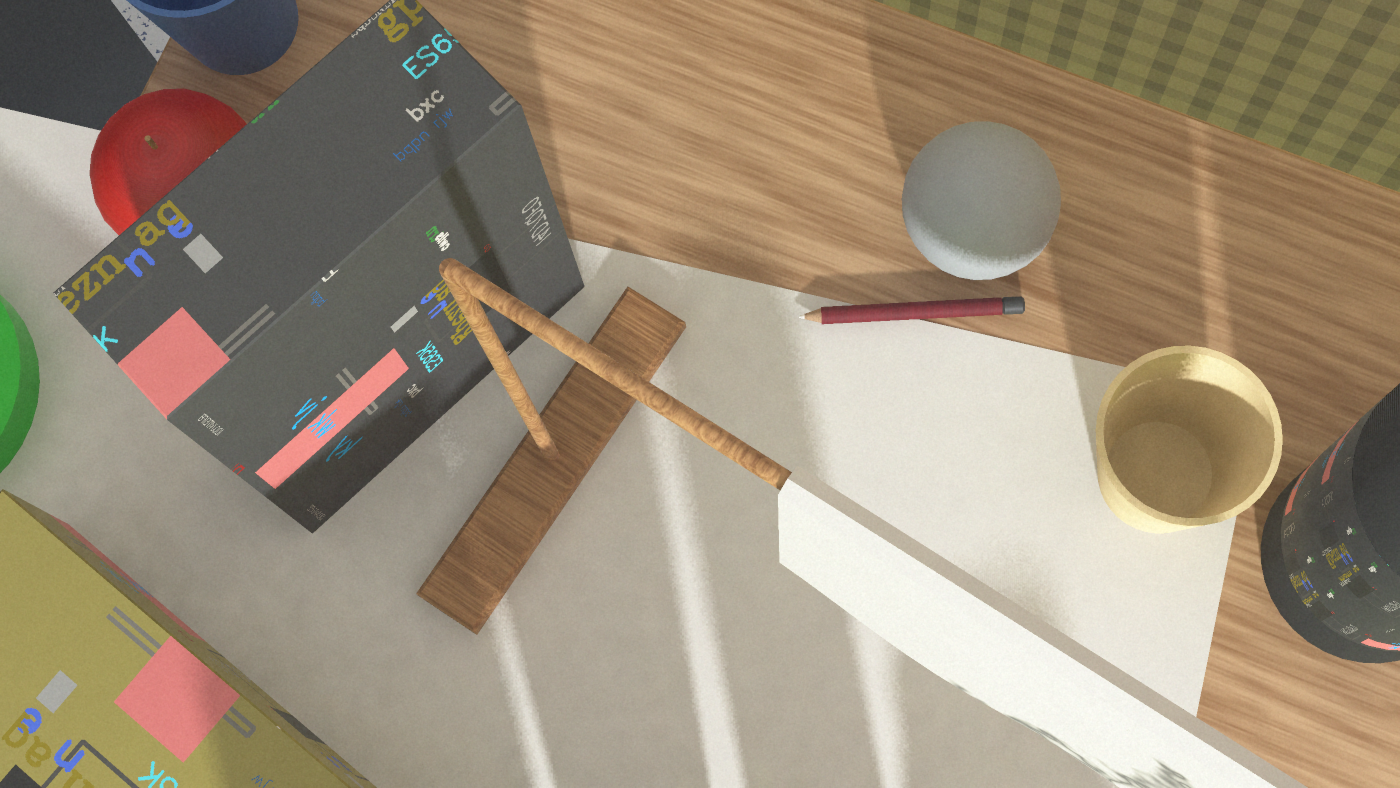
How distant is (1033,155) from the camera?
881 mm

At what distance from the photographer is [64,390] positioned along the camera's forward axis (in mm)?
937

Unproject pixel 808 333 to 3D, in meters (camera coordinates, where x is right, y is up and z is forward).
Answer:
(0.047, 0.026, 0.927)

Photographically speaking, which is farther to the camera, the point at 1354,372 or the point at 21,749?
the point at 1354,372

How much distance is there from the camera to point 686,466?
0.916m

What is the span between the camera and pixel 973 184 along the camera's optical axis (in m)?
0.871

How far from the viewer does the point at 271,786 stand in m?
0.812

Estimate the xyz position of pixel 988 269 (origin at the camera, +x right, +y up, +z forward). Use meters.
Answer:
(0.120, 0.052, 0.889)

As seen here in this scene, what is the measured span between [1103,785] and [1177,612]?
0.258 feet

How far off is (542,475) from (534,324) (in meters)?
0.273

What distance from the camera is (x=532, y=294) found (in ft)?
2.923

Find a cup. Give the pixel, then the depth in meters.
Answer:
[1185, 440], 0.904 meters

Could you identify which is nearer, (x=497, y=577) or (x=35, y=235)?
(x=497, y=577)

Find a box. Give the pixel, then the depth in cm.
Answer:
(334, 265), 71.7 cm

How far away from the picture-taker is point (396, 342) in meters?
0.814

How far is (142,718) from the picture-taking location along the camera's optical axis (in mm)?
821

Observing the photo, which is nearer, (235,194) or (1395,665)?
(235,194)

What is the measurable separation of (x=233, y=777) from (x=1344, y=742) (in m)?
0.446

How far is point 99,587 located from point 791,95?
0.366 meters
